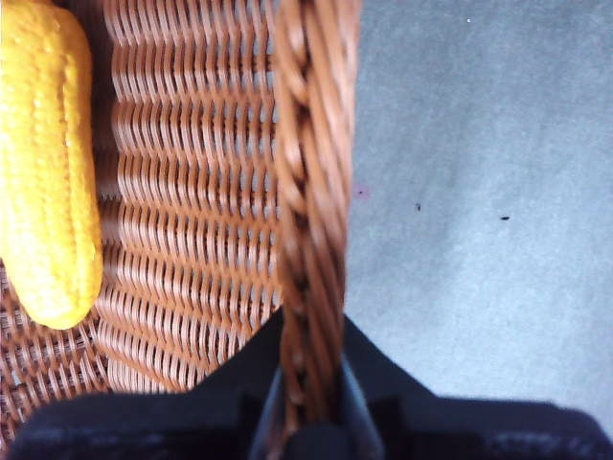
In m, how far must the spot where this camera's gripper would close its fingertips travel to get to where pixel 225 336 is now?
0.07

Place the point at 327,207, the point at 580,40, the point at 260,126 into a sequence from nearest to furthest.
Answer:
the point at 327,207 → the point at 260,126 → the point at 580,40

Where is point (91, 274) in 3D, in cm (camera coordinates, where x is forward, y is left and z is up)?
(20.4, 10.5, -2.2)

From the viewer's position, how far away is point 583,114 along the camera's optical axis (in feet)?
0.88

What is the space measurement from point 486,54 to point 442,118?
0.149 feet

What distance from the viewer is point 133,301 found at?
21.0 cm

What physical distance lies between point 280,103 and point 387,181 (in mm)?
201

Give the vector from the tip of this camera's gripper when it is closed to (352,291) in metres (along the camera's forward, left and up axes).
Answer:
(0.157, -0.026, -0.017)

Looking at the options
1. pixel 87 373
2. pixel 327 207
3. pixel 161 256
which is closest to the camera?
pixel 327 207

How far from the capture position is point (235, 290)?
182 mm

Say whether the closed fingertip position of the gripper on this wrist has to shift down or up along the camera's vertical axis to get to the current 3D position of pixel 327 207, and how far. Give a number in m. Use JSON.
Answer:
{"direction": "up", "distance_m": 0.030}

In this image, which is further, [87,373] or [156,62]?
[87,373]

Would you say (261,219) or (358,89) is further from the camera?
(358,89)

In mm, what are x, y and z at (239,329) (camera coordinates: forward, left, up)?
(182, 31, -42)

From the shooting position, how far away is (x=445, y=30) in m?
0.27

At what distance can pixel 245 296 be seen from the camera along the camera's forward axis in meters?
0.18

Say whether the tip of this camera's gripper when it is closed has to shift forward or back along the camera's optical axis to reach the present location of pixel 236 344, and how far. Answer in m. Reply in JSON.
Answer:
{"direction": "forward", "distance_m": 0.050}

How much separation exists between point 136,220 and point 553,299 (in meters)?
0.26

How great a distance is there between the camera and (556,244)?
280mm

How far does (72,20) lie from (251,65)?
3.46 inches

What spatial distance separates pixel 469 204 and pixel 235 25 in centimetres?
18.4

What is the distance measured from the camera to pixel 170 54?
0.18 metres

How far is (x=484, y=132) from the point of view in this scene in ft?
0.89

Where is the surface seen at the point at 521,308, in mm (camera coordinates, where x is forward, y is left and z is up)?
(287, -137, -53)

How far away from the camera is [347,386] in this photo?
0.09 meters

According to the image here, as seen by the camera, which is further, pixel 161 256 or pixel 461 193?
pixel 461 193

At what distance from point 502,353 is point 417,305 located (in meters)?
0.07
